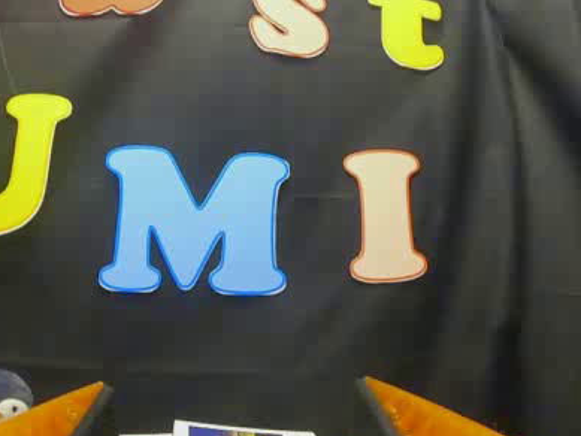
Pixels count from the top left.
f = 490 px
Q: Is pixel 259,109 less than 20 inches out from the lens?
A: no
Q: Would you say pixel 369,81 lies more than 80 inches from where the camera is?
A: no
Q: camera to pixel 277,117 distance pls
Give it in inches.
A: 39.1 inches
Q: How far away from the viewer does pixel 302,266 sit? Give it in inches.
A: 38.1 inches
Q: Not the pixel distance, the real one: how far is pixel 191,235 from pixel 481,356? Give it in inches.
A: 25.1 inches
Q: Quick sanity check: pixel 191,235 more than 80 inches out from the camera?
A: no
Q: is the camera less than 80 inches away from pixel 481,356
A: yes
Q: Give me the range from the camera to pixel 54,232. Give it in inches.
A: 33.9 inches
